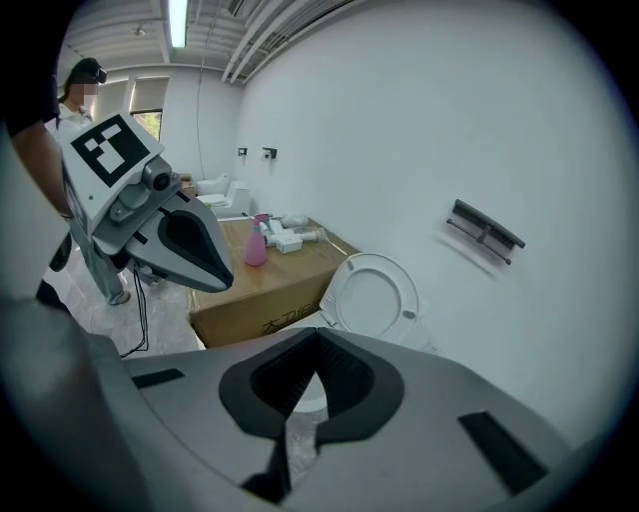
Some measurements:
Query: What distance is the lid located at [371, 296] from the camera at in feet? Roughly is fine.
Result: Estimated at 2 feet.
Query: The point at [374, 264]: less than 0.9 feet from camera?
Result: No
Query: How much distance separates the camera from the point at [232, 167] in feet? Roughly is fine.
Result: Roughly 9 feet from the viewpoint.
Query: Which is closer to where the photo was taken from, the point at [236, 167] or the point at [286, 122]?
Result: The point at [286, 122] is the nearer one.
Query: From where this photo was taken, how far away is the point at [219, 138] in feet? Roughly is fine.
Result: The depth is 8 feet.
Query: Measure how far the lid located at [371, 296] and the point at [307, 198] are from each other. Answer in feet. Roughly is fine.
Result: approx 3 feet
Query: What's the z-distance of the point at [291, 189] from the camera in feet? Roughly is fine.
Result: That's 4 feet.
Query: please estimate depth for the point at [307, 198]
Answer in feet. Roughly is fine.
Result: I'd estimate 4 feet.
